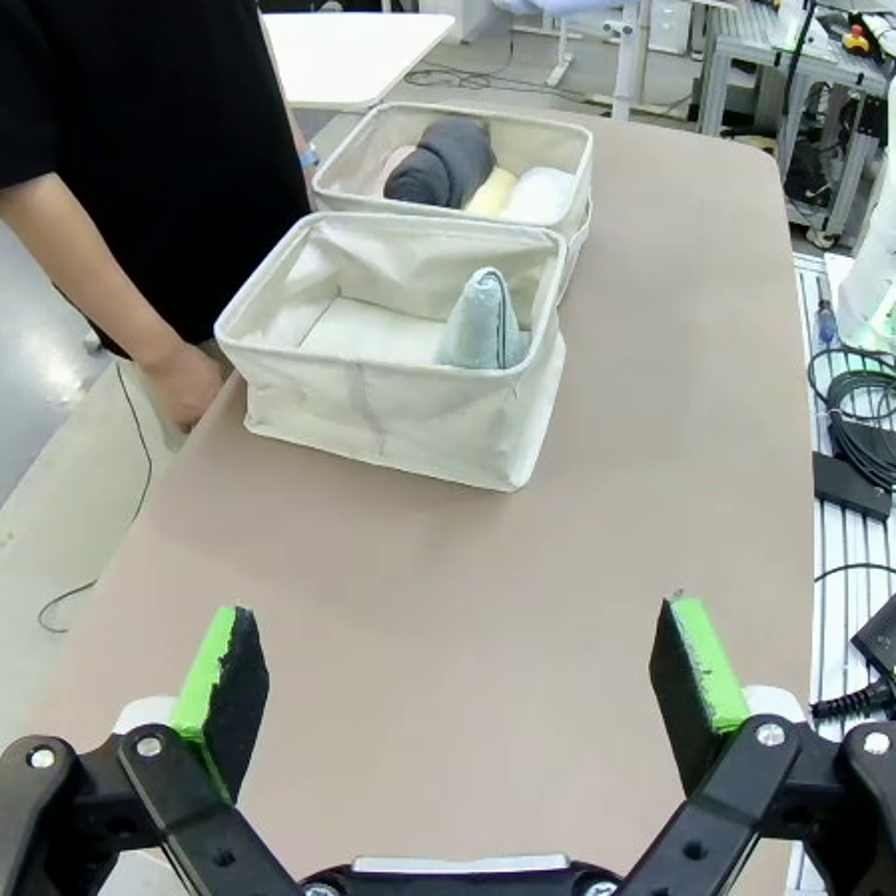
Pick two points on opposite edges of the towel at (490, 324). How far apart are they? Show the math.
Real size ≈ 6.8 cm
Endpoints: (476, 367), (504, 282)
Size in pixels = √((504 - 476)² + (367 - 282)²) = 89 px
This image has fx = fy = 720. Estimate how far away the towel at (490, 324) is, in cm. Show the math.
Distance = focal length · real size / size in pixels = 720 · 6.8 / 89 = 55.0 cm
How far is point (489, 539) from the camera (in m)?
0.599
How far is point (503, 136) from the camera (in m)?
0.845
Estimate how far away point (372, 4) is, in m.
3.735
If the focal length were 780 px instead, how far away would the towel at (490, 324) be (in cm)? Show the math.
Distance = focal length · real size / size in pixels = 780 · 6.8 / 89 = 59.6 cm
